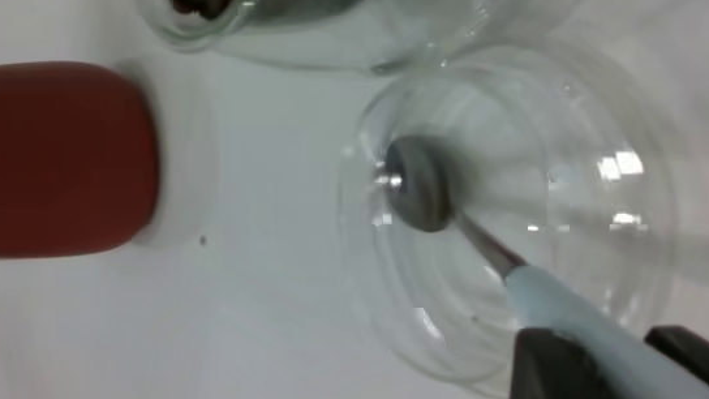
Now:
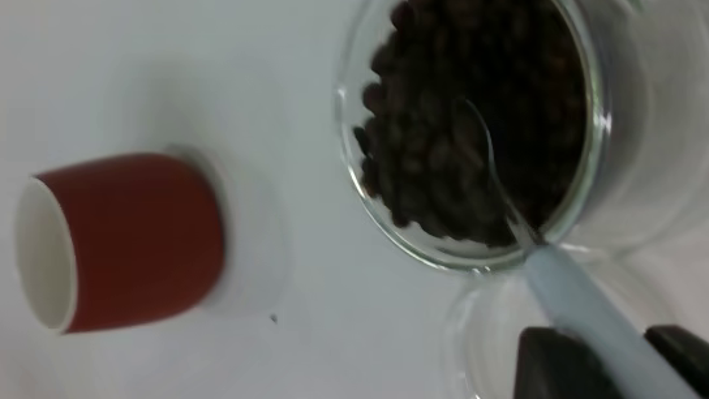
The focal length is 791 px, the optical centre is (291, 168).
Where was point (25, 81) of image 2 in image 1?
[7, 39]
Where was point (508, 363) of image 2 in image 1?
[430, 242]
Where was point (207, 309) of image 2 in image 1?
[149, 251]
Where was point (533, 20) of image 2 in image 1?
out of view
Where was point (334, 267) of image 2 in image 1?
[256, 167]
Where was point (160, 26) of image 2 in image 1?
out of view
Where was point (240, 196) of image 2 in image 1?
[172, 106]
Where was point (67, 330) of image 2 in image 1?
out of view
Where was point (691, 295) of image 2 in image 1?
[640, 85]
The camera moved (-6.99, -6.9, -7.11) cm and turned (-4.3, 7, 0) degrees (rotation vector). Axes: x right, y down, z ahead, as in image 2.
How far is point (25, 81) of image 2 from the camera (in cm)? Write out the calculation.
In image 1: (7, 39)
Lens distortion: small
Without the rotation = (7, 39) rotated by (4.3, -7, 0) degrees = (-113, -32)
Parallax in x = -113 - 25 = -138 px
Pixels from centre = -113 - 291 = -404 px
Depth = (focal length * move right - pixels from centre * move ahead) / parallax = (791 * (-6.99) - (-404) * (-7.11)) / (-138) = (-5529.09 - 2872.44) / (-138) = -8401.53 / (-138) = 60.9 cm
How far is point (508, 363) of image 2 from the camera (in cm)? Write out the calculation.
In image 1: (430, 242)
Lens distortion: small
Without the rotation = (430, 242) rotated by (4.3, -7, 0) degrees = (332, 182)
Parallax in y = 182 - 363 = -181 px
Pixels from centre = 182 - 168 = 14 px
Depth = (focal length * move down - pixels from centre * move ahead) / parallax = (791 * (-6.9) - 14 * (-7.11)) / (-181) = (-5457.9 - (-99.54)) / (-181) = -5358.36 / (-181) = 29.6 cm
